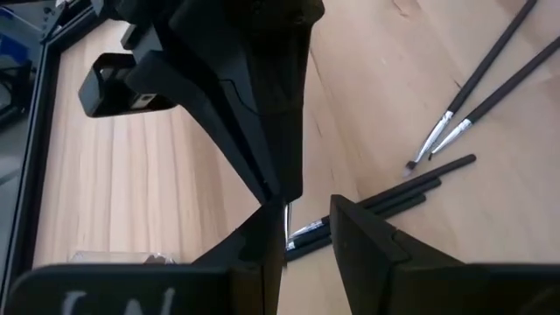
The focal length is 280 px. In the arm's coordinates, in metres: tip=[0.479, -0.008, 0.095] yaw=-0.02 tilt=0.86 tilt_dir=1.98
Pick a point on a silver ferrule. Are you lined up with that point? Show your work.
Silver ferrule: pixel (461, 128)
Going straight down, the gripper lands at: (362, 240)
Error right in the image: about 0.073 m
Error up in the image: about 0.065 m
Image right, in the arm's axes = (cos(yaw), sin(yaw)) = (cos(-0.02), sin(-0.02)) = (1.000, -0.020)
Image up, in the arm's axes = (-sin(yaw), cos(yaw)) = (0.020, 1.000)
Move = error right * image right + error up * image up = 0.073 * (1.000, -0.020) + 0.065 * (0.020, 1.000) = (0.074, 0.064) m
New position = tip + move = (0.479, -0.008) + (0.074, 0.064) = (0.553, 0.056) m
Distance to move = sqrt(0.074^2 + 0.064^2) = 0.098 m
Lined up (within 0.02 m)? 0.098 >= 0.02, so no
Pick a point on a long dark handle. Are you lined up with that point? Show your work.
Long dark handle: pixel (504, 38)
Going straight down, the gripper lands at: (362, 240)
Error right in the image: about 0.111 m
Error up in the image: about 0.122 m
Image right, in the arm's axes = (cos(yaw), sin(yaw)) = (cos(-0.02), sin(-0.02)) = (1.000, -0.020)
Image up, in the arm's axes = (-sin(yaw), cos(yaw)) = (0.020, 1.000)
Move = error right * image right + error up * image up = 0.111 * (1.000, -0.020) + 0.122 * (0.020, 1.000) = (0.113, 0.120) m
New position = tip + move = (0.479, -0.008) + (0.113, 0.120) = (0.592, 0.112) m
Distance to move = sqrt(0.113^2 + 0.120^2) = 0.165 m
Lined up (within 0.02 m)? 0.165 >= 0.02, so no
